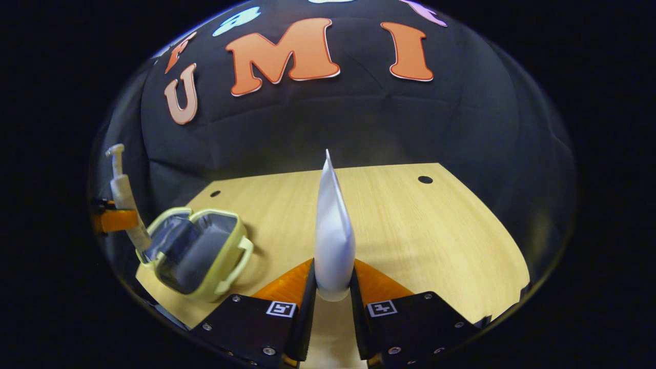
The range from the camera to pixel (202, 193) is 62.8 cm.
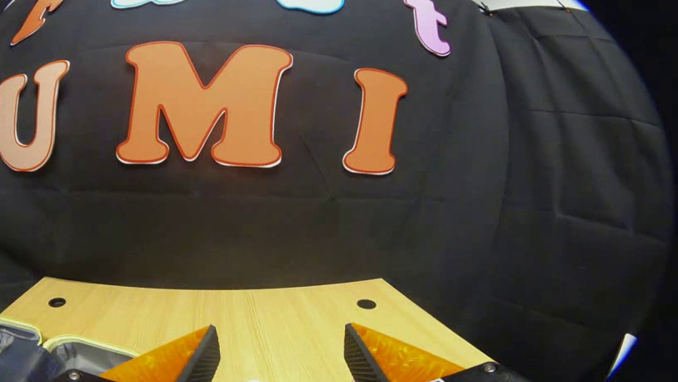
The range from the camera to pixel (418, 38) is 67.0 cm.
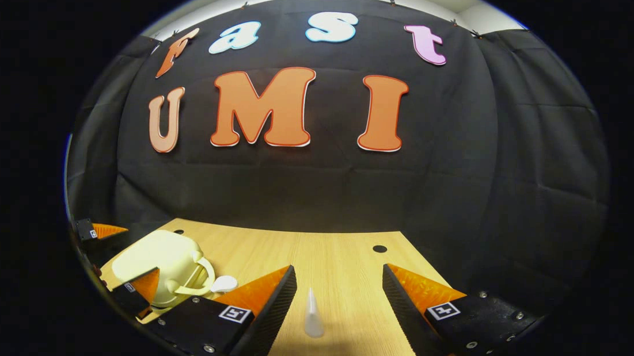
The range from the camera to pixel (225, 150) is 59.5 cm.
